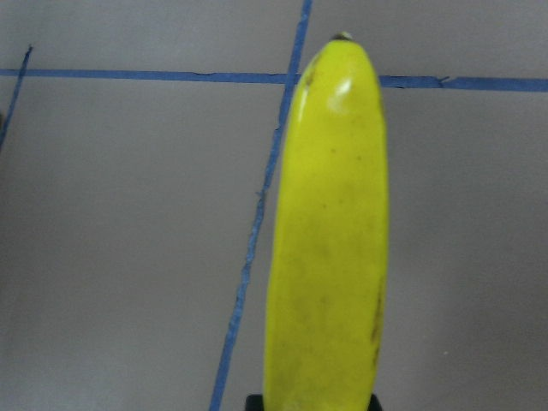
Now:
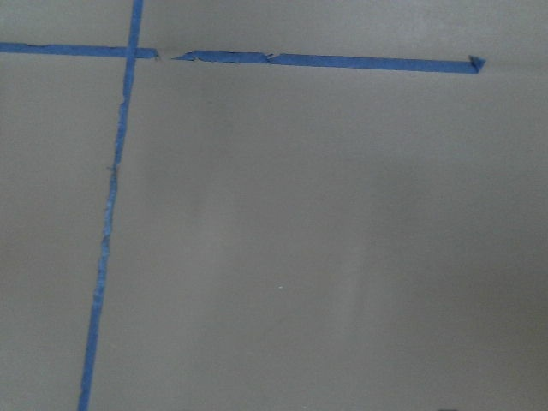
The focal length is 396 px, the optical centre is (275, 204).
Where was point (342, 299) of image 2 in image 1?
[527, 379]
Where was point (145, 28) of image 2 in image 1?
[306, 55]
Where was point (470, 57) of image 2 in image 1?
out of view
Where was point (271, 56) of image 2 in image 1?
[445, 79]
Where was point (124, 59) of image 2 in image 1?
[283, 86]
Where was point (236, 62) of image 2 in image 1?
[403, 86]
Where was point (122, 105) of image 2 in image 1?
[276, 131]
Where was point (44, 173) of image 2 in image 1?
[196, 194]
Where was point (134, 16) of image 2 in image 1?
[296, 44]
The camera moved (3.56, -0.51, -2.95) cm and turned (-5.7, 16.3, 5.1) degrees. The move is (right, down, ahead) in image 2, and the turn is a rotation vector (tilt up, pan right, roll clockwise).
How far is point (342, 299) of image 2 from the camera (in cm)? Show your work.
Match in image 1: (527, 379)
Lens distortion: small
Without the rotation = (527, 379) rotated by (5.7, -16.3, -5.1) degrees = (395, 301)
Shift in x = 395 - 342 = 53 px
Pixels from centre = 395 - 275 = 120 px
Depth = (focal length * move right - pixels from centre * move ahead) / shift = (396 * 3.56 - 120 * (-2.95)) / 53 = (1409.76 - (-354)) / 53 = 1763.76 / 53 = 33.3 cm
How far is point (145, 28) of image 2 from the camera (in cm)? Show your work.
Match in image 1: (306, 55)
Lens distortion: small
Without the rotation = (306, 55) rotated by (5.7, -16.3, -5.1) degrees = (175, 7)
Shift in x = 175 - 145 = 30 px
Pixels from centre = 175 - 275 = -100 px
Depth = (focal length * move right - pixels from centre * move ahead) / shift = (396 * 3.56 - (-100) * (-2.95)) / 30 = (1409.76 - 295) / 30 = 1114.76 / 30 = 37.2 cm
